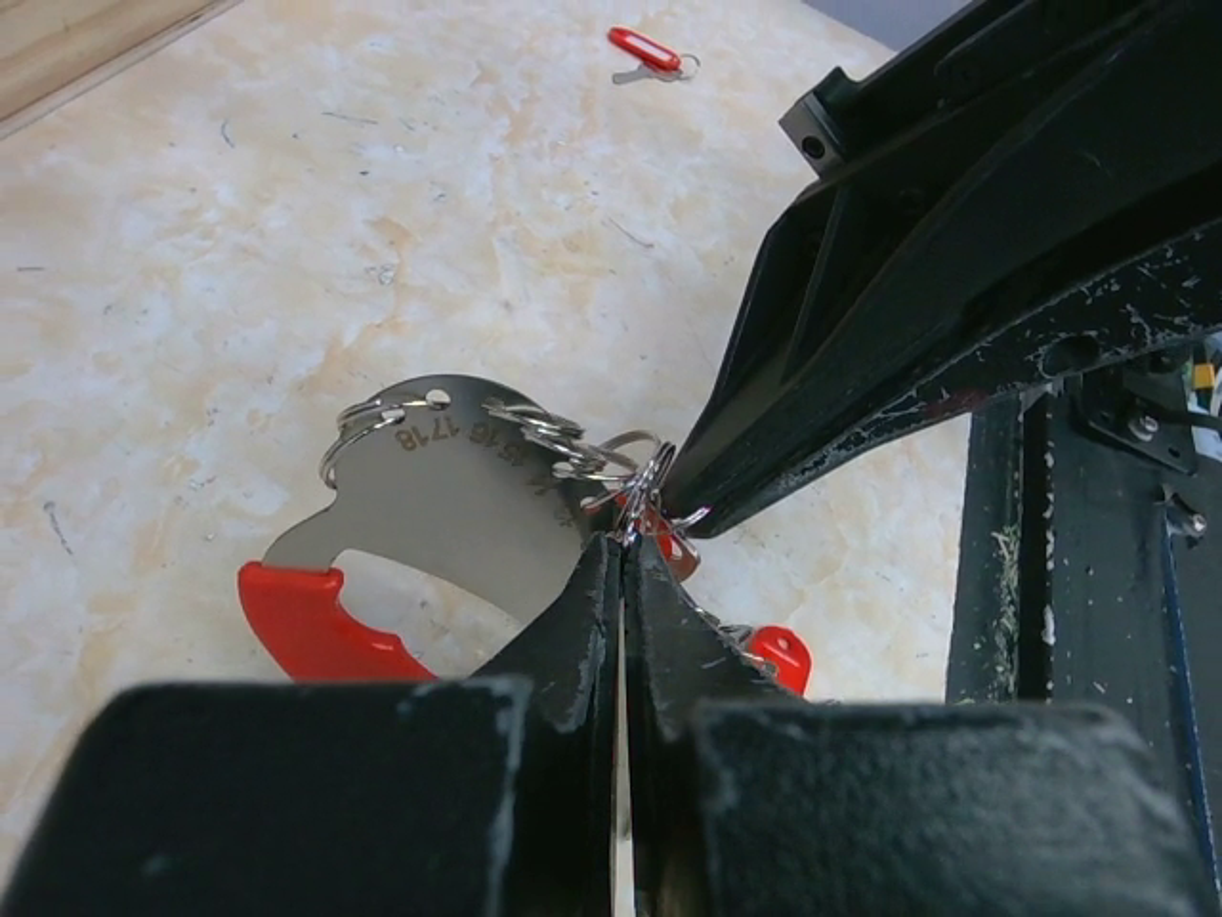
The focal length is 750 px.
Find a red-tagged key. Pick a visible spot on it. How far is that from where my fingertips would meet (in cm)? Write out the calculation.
Where the fingertips would meet: at (625, 556), depth ≈ 14.9 cm
Red-tagged key: at (634, 42), depth ≈ 45.6 cm
Ahead = object depth − fingertip depth = 45.6 − 14.9 = 30.7 cm
Right of the fingertips ≈ 0.8 cm
Down from the fingertips ≈ -27.6 cm
Distance = √(ahead² + right² + down²) = √(30.7² + 0.8² + (-27.6)²) = 41.3 cm
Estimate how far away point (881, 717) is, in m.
0.033
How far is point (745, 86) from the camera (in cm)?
47.3
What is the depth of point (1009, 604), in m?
0.325
